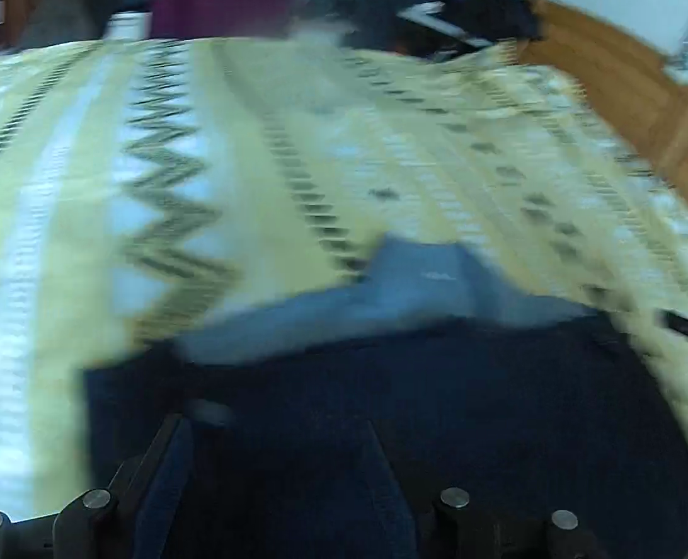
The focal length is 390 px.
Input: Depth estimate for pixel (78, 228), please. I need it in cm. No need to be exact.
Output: ~27 cm.
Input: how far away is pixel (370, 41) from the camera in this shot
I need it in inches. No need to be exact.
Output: ~50 in.
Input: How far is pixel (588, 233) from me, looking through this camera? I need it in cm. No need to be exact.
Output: ~62 cm.
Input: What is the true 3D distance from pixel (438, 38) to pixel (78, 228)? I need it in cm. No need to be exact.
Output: ~143 cm.
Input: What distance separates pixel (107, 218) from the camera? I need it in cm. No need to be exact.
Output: ~29 cm.
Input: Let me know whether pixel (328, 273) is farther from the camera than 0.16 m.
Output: Yes.
